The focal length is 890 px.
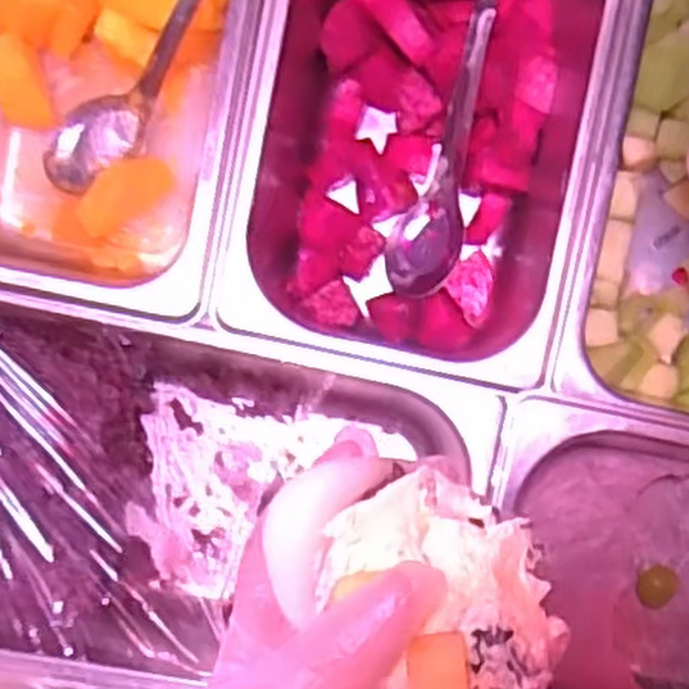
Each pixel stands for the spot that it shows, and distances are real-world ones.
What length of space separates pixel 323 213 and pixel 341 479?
0.231 meters

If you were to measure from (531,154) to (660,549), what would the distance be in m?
0.240

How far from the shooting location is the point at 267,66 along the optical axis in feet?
1.418

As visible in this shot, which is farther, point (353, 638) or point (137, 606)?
point (137, 606)

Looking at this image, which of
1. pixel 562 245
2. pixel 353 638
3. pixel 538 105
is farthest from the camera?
pixel 538 105

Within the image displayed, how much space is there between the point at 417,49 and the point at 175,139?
0.136 m

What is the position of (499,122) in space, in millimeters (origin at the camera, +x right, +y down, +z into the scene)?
(86, -119, 499)

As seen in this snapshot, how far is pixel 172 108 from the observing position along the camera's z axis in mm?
512

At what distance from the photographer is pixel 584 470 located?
0.474m

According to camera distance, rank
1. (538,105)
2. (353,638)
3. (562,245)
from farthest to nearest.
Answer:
(538,105) → (562,245) → (353,638)

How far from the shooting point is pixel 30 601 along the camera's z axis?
1.427ft

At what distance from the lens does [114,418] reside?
49.4 centimetres

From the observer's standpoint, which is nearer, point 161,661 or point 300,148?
point 161,661

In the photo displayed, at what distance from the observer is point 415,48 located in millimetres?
490

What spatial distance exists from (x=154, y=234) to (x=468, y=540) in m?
0.278

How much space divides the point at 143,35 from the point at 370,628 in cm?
34.1

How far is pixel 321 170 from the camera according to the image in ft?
1.694

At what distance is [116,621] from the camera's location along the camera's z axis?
0.438 metres

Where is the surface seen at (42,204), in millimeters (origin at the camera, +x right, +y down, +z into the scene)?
(-159, -72, 531)

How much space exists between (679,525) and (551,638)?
23.9 centimetres

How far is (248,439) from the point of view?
526mm

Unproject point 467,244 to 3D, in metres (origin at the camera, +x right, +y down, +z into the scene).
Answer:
(0.072, -0.056, 0.518)

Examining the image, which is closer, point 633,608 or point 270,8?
point 270,8
